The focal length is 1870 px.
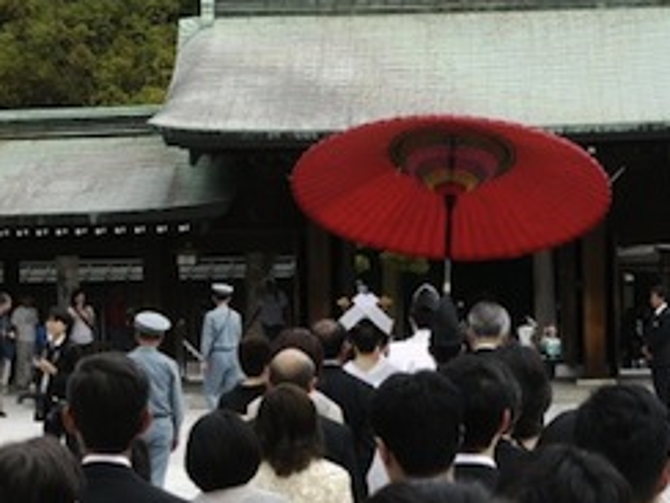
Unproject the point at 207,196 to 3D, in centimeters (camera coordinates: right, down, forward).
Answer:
(-196, -84, 2860)

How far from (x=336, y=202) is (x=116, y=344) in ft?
66.6

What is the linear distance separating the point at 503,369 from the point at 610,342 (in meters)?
23.5

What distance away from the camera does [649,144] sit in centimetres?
2829

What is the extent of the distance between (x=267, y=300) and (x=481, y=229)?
16131 millimetres

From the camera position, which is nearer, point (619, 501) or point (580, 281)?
point (619, 501)

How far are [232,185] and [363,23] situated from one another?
4.38 m

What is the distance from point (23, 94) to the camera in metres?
39.1

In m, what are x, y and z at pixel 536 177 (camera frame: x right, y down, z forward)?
(1.02, -0.38, 9.53)

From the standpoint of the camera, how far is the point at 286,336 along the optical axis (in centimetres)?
828

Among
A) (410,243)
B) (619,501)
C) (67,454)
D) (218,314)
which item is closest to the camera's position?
(619,501)

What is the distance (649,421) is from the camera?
4.05 metres

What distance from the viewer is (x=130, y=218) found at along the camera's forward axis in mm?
28127

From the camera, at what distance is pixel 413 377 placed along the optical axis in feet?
17.6

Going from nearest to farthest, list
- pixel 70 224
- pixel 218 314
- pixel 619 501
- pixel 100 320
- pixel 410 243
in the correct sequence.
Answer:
pixel 619 501, pixel 410 243, pixel 218 314, pixel 70 224, pixel 100 320

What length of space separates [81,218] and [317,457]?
22.5m

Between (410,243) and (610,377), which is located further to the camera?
(610,377)

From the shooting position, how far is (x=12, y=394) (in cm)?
2835

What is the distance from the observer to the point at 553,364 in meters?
27.3

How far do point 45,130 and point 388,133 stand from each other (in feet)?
75.1

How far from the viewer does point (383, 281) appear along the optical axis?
3783cm

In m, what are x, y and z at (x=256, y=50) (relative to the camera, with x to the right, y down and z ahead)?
(-1.30, -3.32, 31.03)
